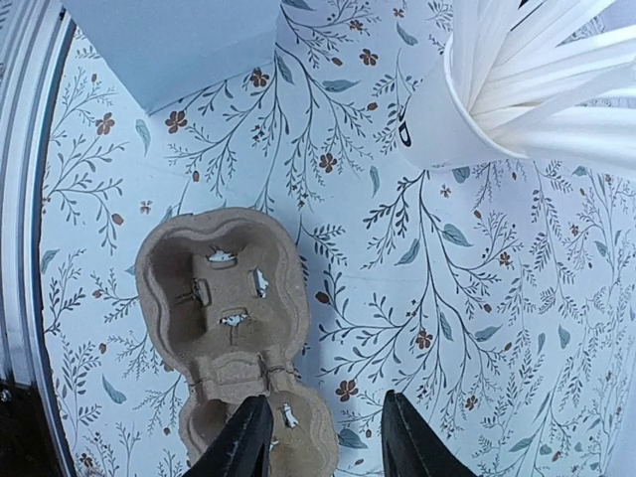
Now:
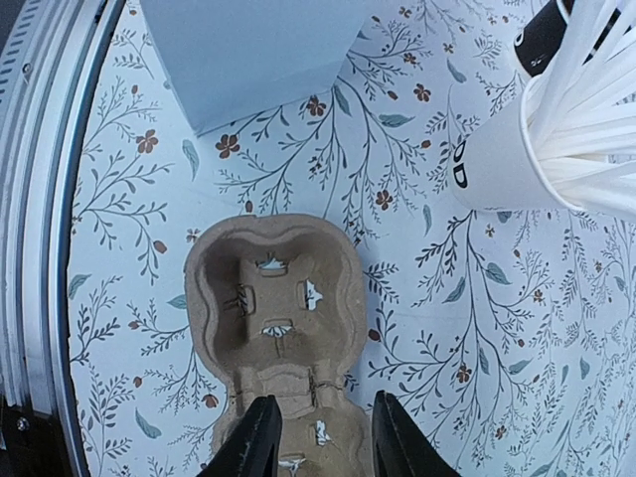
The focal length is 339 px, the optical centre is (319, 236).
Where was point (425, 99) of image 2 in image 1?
[372, 63]
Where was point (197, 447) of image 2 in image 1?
[159, 412]
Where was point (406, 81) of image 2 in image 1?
[352, 47]
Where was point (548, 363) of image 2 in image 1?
[520, 330]
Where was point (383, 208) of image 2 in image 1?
[326, 171]
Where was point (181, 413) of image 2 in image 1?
[142, 378]
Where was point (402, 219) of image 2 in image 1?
[348, 181]
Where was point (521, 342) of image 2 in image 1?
[487, 307]
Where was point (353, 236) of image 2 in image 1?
[296, 199]
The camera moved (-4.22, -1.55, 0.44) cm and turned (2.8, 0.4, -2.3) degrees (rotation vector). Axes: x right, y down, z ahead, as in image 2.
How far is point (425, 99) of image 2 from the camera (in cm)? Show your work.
Same point in image 1: (372, 63)
Lens distortion: too large to triangulate
Depth by eye ≈ 26.6 cm
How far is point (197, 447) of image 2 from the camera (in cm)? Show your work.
Same point in image 1: (159, 412)
Lens distortion: too large to triangulate
Depth by eye ≈ 21.4 cm
